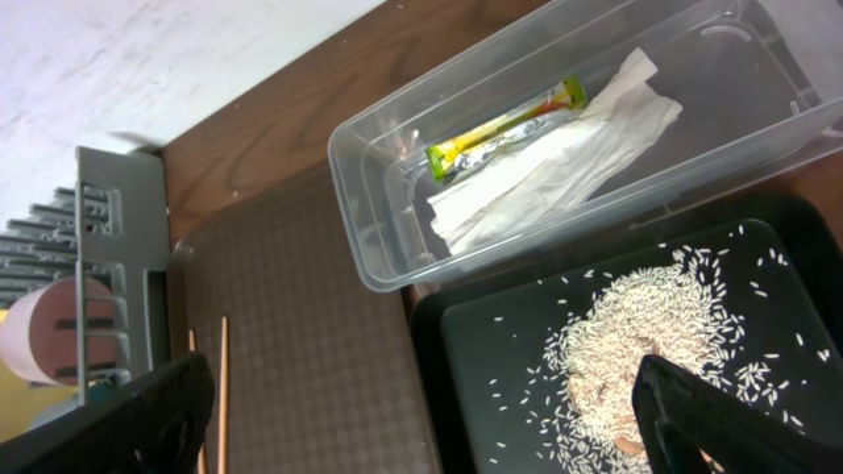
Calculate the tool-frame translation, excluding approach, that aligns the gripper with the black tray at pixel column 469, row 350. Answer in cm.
4.1 centimeters to the right and 16.4 centimeters down
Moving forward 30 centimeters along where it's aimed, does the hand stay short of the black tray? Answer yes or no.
no
